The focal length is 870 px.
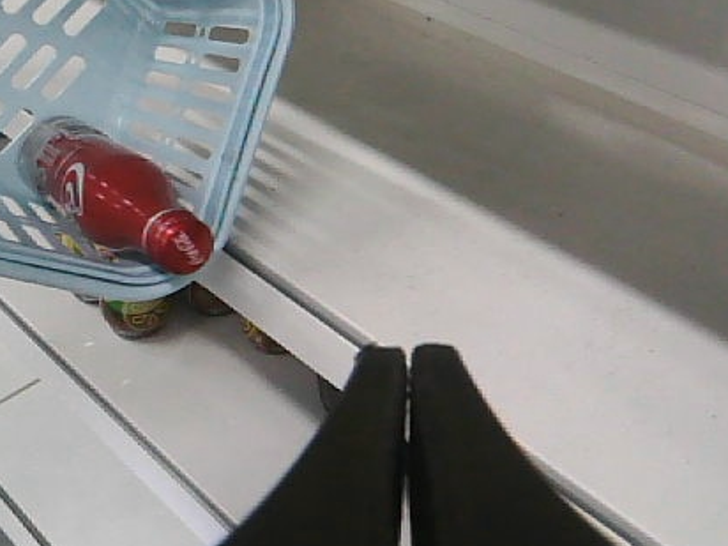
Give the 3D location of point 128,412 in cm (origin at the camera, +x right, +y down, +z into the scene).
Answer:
(-21.2, 12.5, 81.7)

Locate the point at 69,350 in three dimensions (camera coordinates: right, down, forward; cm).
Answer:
(-28.4, 7.4, 87.4)

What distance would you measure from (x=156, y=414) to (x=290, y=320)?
36.6 cm

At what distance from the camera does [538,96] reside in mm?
678

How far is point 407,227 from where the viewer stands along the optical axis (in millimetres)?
540

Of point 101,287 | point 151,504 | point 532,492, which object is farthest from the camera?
point 151,504

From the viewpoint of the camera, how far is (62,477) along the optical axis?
0.880 meters

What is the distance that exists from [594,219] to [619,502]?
21.4 centimetres

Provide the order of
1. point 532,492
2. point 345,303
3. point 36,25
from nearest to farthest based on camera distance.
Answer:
point 532,492 → point 345,303 → point 36,25

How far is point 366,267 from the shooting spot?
0.508m

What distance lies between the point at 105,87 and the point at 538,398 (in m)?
0.319

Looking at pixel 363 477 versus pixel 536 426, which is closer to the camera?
pixel 363 477

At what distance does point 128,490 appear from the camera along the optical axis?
0.860m

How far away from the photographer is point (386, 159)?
598 mm

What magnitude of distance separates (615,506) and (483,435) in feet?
1.076

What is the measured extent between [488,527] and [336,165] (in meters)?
0.523

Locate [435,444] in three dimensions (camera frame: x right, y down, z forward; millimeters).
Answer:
(7, 17, 91)

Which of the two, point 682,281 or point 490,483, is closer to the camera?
point 490,483

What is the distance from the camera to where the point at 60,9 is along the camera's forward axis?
0.530 metres

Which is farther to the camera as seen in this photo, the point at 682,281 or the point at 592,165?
the point at 592,165

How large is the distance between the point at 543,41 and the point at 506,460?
2.181 ft

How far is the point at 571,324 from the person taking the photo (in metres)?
0.480

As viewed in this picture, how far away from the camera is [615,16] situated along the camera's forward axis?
0.646 meters
